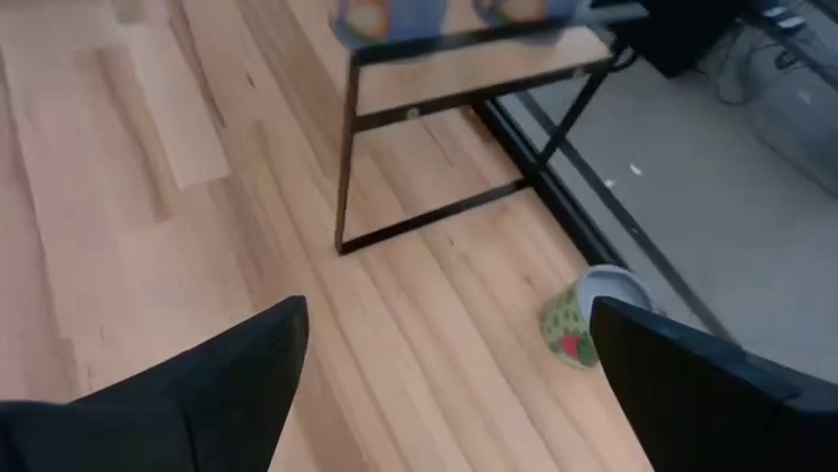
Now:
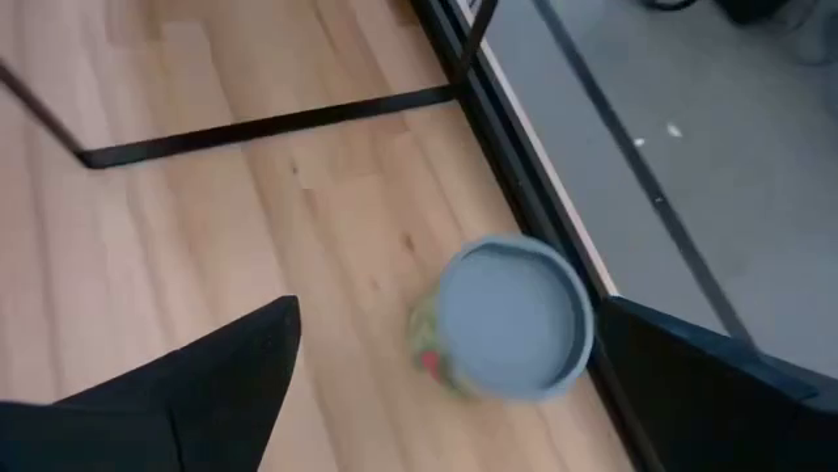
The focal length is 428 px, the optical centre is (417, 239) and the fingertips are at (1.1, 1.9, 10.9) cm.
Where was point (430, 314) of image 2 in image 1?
[570, 311]
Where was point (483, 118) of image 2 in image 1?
[552, 196]
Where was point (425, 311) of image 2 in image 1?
[563, 312]
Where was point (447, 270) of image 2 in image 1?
[576, 287]
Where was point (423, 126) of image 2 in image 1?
[516, 205]
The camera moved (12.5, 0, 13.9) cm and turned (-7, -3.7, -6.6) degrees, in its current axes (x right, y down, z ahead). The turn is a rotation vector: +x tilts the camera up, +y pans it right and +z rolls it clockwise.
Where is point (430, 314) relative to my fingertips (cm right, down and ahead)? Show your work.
Same point in image 1: (570, 311)
Lens distortion: small
Corrected for the turn = (570, 311) rotated by (7, 3.7, 6.6) degrees = (593, 278)
Shift in x = 593 − 430 = 163 px
Pixels from centre = 593 − 417 = 176 px
Depth = (focal length × move right − pixels from centre × move ahead) / shift = (428 × 12.5 − 176 × 13.9) / 163 = (5350 − 2446.4) / 163 = 2903.6 / 163 = 17.8 cm
Right of the camera = (x − centre x) × depth / focal length = (430 − 417) × 17.8 / 428 = 0.5 cm
Down from the camera = (y − centre y) × depth / focal length = (314 − 239) × 17.8 / 428 = 3.1 cm
From the fingertips = (right, down, depth) − fingertips = (0.5, 3.1, 17.8) − (1.1, 1.9, 10.9) = (-0.6, 1.2, 6.9) cm
Between the fingers? no
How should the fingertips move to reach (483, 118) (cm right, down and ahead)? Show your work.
Same point in image 1: (552, 196)
Lens distortion: small
Corrected for the turn = (552, 196) rotated by (7, 3.7, 6.6) degrees = (593, 159)
Shift in x = 593 − 483 = 110 px
Pixels from centre = 593 − 417 = 176 px
Depth = (focal length × move right − pixels from centre × move ahead) / shift = (428 × 12.5 − 176 × 13.9) / 110 = (5350 − 2446.4) / 110 = 2903.6 / 110 = 26.4 cm
Right of the camera = (x − centre x) × depth / focal length = (483 − 417) × 26.4 / 428 = 4.1 cm
Down from the camera = (y − centre y) × depth / focal length = (118 − 239) × 26.4 / 428 = -7.5 cm
From the fingertips = (right, down, depth) − fingertips = (4.1, -7.5, 26.4) − (1.1, 1.9, 10.9) = (3.0, -9.4, 15.5) cm
Between the fingers? no
